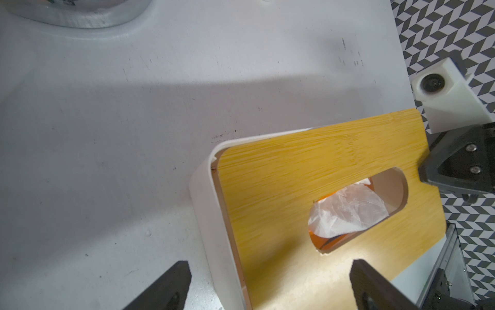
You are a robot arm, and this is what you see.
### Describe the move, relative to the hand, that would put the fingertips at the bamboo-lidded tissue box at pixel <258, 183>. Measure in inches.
0.1 in to the left, 1.5 in up, 0.8 in forward.

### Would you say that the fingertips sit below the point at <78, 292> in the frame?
No.

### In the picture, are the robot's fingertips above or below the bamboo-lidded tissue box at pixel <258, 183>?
Below.

